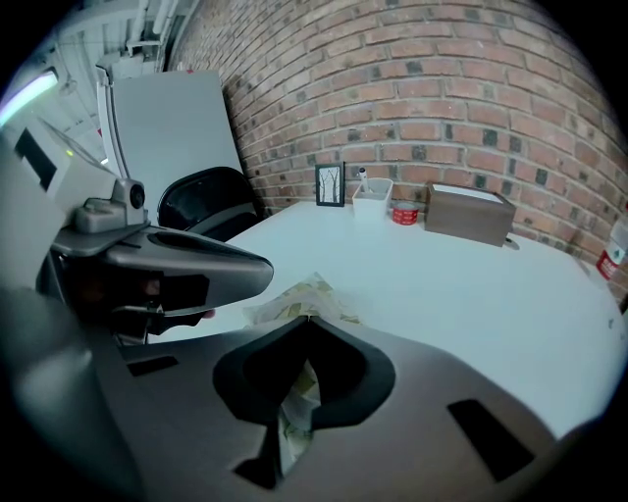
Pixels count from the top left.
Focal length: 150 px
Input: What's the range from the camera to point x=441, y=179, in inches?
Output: approximately 11.9 inches
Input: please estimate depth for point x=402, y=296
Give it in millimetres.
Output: approximately 187 millimetres
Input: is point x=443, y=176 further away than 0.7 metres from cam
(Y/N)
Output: N
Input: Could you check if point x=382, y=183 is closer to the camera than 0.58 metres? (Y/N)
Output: Y
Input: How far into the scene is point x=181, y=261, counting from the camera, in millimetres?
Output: approximately 60 millimetres
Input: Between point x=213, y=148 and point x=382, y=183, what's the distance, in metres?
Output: approximately 0.709 metres
